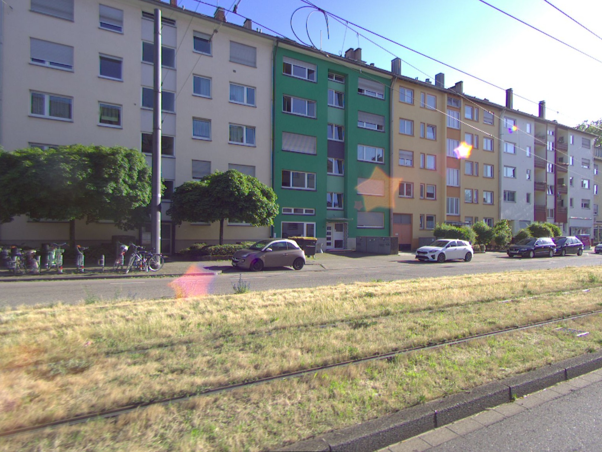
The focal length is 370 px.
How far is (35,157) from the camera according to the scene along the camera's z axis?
15697 millimetres

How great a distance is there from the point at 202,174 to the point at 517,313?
887 inches

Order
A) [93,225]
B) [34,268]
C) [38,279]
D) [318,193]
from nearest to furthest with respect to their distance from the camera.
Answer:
[38,279]
[34,268]
[93,225]
[318,193]

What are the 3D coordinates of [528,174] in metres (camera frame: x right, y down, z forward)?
(28.02, -6.06, 45.40)

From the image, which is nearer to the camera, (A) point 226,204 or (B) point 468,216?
(A) point 226,204

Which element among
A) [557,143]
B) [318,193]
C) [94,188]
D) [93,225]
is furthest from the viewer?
[557,143]

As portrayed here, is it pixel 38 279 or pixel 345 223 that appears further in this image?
pixel 345 223

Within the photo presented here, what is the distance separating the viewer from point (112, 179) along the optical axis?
16.5 m

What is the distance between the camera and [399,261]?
73.5 ft

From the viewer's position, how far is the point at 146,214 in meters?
19.8

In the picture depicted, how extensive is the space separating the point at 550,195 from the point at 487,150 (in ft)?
47.0

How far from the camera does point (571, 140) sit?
1992 inches

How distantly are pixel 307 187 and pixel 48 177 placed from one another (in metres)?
18.0

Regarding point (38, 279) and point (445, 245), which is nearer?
point (38, 279)

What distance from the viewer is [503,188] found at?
141ft

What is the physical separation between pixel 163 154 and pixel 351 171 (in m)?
15.3

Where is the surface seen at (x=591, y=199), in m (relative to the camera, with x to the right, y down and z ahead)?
(43.22, -3.79, 54.56)

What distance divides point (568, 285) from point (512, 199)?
3922cm

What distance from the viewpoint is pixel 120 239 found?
18.3m

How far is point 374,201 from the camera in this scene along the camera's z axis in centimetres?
3304

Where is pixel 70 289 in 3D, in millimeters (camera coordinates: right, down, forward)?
(-6346, 1683, 10255)

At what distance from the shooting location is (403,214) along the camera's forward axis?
3514 cm

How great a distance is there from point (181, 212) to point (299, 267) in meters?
7.79
